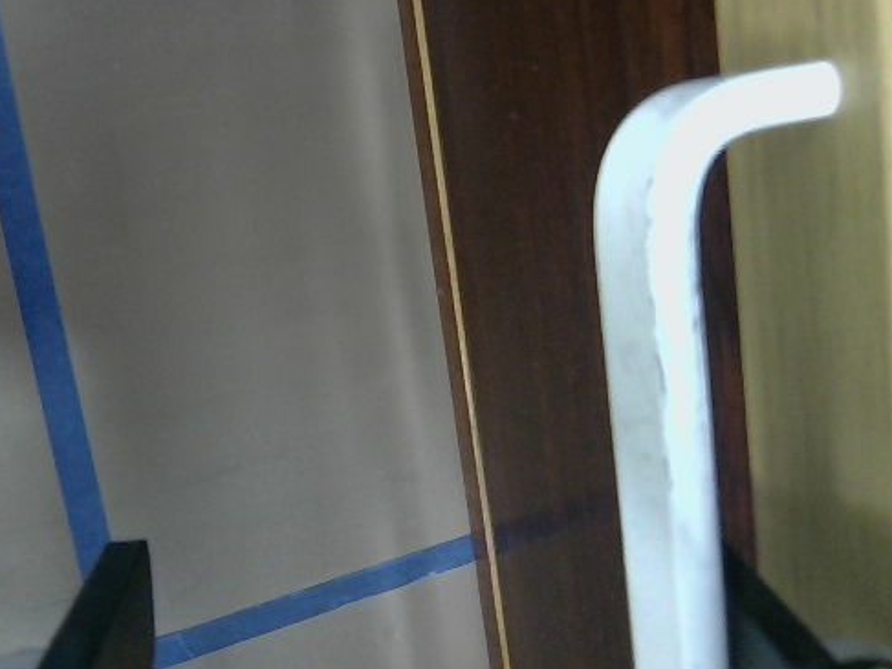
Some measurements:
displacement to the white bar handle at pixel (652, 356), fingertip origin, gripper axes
In the tool frame, the white bar handle at pixel (652, 356) is offset from the fingertips by 33 millimeters right, 47 millimeters up and 34 millimeters back.
